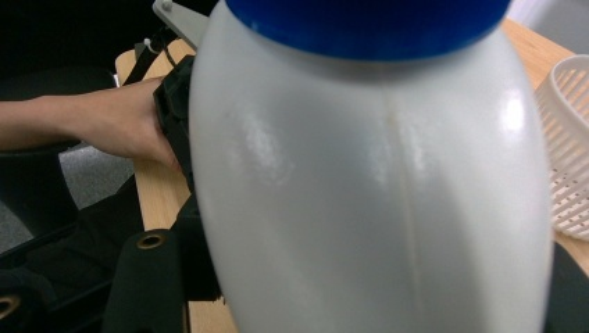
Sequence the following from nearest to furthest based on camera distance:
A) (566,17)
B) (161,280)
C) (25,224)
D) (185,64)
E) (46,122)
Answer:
1. (161,280)
2. (185,64)
3. (46,122)
4. (25,224)
5. (566,17)

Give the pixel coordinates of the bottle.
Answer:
(368, 188)

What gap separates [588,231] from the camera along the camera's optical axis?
0.780ft

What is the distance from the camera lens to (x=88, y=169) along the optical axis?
1109mm

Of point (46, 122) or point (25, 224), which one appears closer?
point (46, 122)

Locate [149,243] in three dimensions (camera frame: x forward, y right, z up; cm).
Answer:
(7.5, -3.6, -1.9)

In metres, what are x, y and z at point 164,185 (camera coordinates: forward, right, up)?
(0.287, -0.123, -0.018)

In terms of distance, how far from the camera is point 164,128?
0.237 metres

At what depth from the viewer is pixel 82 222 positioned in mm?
326

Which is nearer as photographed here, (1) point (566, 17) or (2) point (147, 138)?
(2) point (147, 138)

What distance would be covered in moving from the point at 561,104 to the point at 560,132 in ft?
0.069

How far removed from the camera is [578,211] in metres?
0.230

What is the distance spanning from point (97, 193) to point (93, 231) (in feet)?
2.887

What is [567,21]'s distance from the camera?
1.353 meters

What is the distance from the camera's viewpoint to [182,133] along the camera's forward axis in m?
0.218

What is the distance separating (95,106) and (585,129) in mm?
365

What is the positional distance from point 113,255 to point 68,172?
1035 mm

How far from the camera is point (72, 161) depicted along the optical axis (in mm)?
1130
